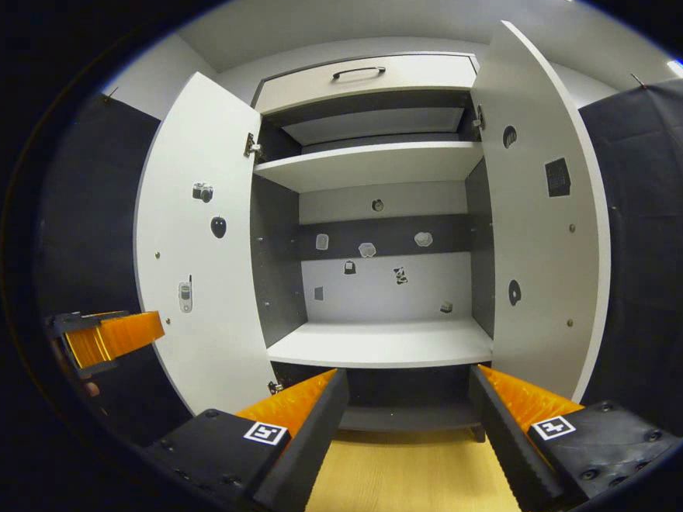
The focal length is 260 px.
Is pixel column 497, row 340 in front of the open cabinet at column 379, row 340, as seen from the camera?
yes
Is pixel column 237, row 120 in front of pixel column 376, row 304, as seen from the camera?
yes
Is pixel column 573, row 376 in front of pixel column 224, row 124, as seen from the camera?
yes
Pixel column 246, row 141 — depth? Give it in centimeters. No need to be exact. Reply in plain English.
I'd say 46 cm.
